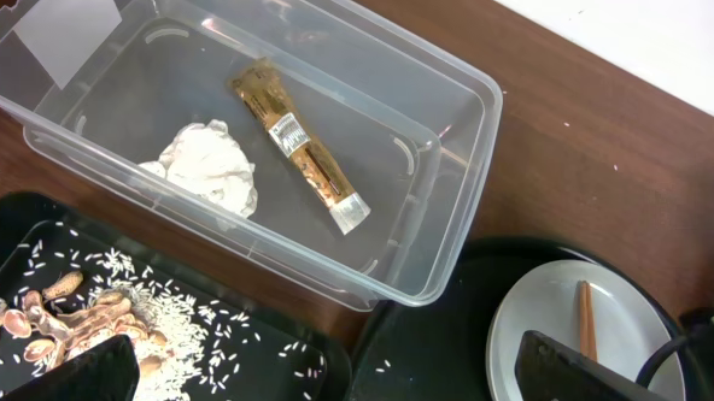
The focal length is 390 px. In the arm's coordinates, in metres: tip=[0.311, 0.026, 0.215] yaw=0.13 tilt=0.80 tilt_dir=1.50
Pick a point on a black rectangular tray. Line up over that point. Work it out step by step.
Black rectangular tray: at (24, 219)
Going straight down, the gripper lands at: (270, 348)
Error right in the image ≈ -0.185 m
Error up in the image ≈ 0.088 m
Image right, in the arm's axes = (cos(yaw), sin(yaw)) = (cos(0.13), sin(0.13)) = (0.992, 0.130)
Image up, in the arm's axes = (-sin(yaw), cos(yaw)) = (-0.130, 0.992)
Move = error right × image right + error up × image up = -0.185 × (0.992, 0.130) + 0.088 × (-0.130, 0.992) = (-0.195, 0.063) m
New position = tip + move = (0.311, 0.026) + (-0.195, 0.063) = (0.116, 0.089) m
Length of the move = √((-0.195)² + 0.063²) = 0.205 m
Lined up before the move (within 0.02 m)? 0.205 ≥ 0.02, so no
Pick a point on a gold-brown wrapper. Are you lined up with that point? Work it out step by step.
Gold-brown wrapper: at (258, 88)
Going straight down, the gripper lands at: (270, 348)
Error right in the image ≈ -0.023 m
Error up in the image ≈ 0.214 m
Image right, in the arm's axes = (cos(yaw), sin(yaw)) = (cos(0.13), sin(0.13)) = (0.992, 0.130)
Image up, in the arm's axes = (-sin(yaw), cos(yaw)) = (-0.130, 0.992)
Move = error right × image right + error up × image up = -0.023 × (0.992, 0.130) + 0.214 × (-0.130, 0.992) = (-0.051, 0.209) m
New position = tip + move = (0.311, 0.026) + (-0.051, 0.209) = (0.260, 0.235) m
Length of the move = √((-0.051)² + 0.209²) = 0.215 m
Lined up (within 0.02 m)? 0.215 ≥ 0.02, so no
